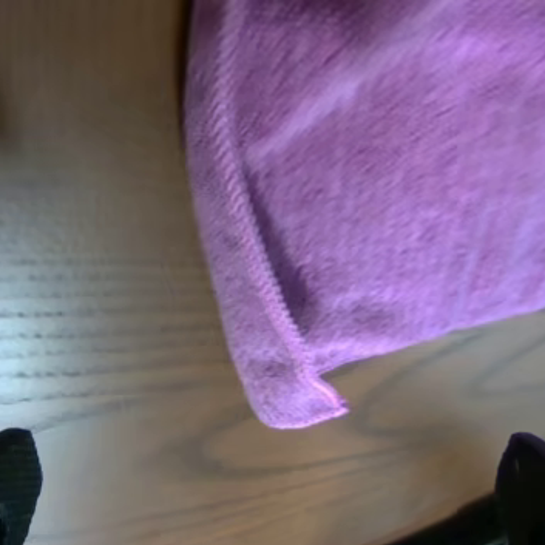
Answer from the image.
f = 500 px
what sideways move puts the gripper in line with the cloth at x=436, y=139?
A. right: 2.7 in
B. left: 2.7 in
A.
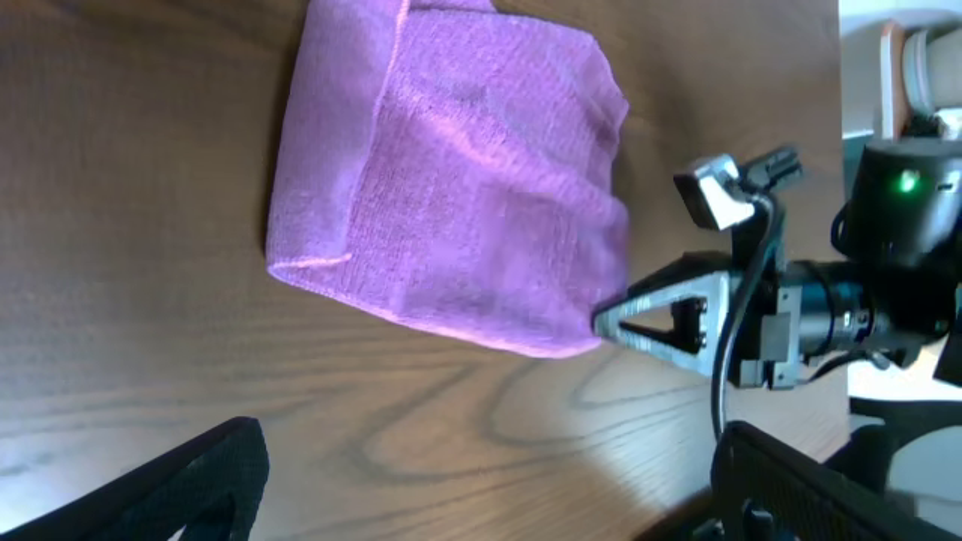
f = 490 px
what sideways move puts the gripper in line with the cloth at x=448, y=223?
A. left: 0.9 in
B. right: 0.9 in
A.
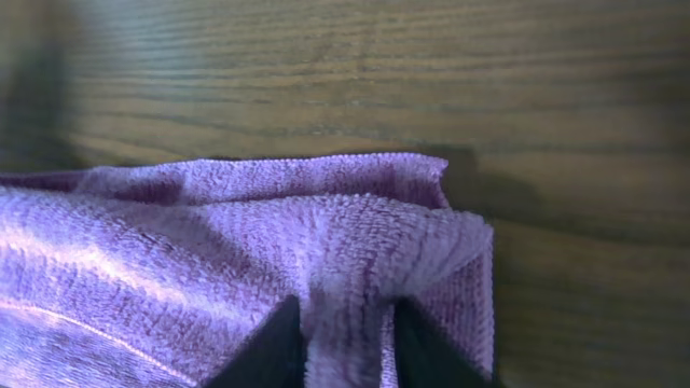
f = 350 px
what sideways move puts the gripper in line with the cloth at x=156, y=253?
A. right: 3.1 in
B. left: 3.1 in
B.
